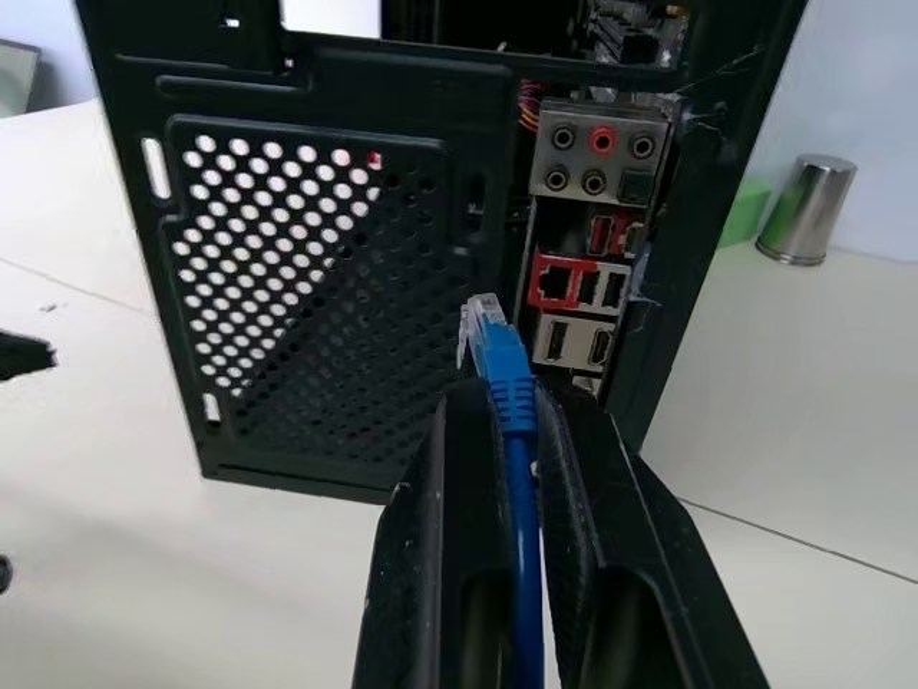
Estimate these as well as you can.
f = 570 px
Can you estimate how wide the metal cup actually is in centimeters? Around 4.9 cm, I'd say.
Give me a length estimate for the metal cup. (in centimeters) That's around 9.3 cm.
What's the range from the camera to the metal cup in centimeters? Roughly 47.6 cm.
